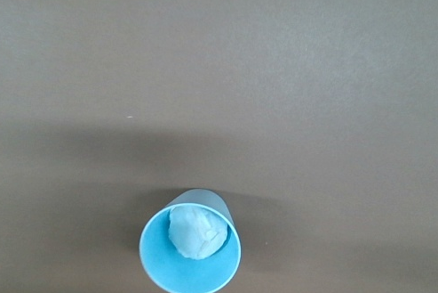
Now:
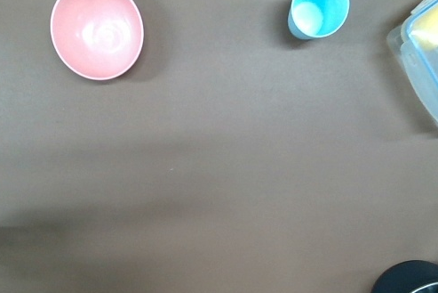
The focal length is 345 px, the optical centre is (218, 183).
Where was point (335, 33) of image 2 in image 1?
out of view
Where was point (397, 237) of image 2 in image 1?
out of view
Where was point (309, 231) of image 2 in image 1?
[356, 269]
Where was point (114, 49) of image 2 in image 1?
out of view
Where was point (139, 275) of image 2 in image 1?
out of view
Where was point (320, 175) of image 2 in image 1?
[396, 172]
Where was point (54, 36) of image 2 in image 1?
out of view
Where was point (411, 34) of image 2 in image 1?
out of view
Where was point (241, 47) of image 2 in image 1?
out of view
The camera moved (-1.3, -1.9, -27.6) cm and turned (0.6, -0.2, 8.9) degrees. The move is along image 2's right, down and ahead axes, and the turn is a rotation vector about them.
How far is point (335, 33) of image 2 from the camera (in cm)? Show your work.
Match in image 1: out of view, so can't triangulate
Depth by eye ≈ 53.7 cm
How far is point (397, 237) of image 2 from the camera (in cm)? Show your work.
Match in image 1: out of view, so can't triangulate
Depth by eye ≈ 61.6 cm
